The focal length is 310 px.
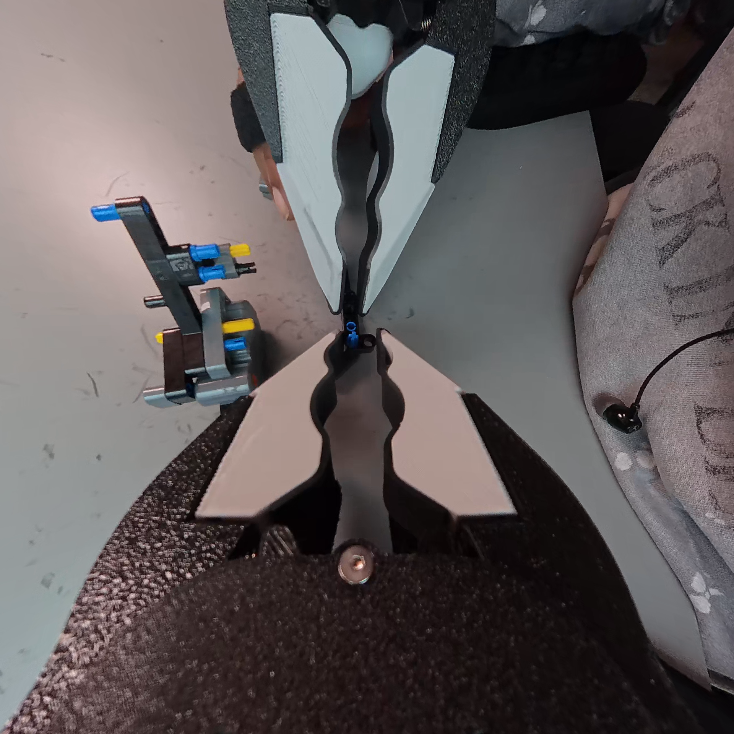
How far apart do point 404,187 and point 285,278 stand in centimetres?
8.6

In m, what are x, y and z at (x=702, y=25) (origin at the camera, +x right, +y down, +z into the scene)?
(0.537, -0.547, 0.493)

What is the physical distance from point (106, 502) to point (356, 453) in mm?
120

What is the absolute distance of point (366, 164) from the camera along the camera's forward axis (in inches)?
8.09

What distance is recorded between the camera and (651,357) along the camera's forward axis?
146mm

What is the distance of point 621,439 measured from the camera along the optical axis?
157 mm

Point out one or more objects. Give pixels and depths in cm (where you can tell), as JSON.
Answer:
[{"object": "black cable", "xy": [619, 417]}, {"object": "blue pin", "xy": [351, 336], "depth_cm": 14.8}]

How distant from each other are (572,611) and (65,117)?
0.339 metres

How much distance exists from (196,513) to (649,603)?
20.9cm

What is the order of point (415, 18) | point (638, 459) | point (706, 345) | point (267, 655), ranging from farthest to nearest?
point (638, 459), point (706, 345), point (415, 18), point (267, 655)

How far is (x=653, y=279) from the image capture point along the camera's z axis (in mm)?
151

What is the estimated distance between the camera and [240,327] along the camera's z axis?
13.3 cm

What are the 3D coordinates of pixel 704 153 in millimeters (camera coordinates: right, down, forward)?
(161, -102, 147)

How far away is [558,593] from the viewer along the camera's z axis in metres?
0.052

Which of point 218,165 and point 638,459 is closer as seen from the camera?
point 638,459

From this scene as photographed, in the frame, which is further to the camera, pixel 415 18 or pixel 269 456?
pixel 415 18

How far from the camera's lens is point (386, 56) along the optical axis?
126mm

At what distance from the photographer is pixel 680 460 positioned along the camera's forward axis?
0.133 meters
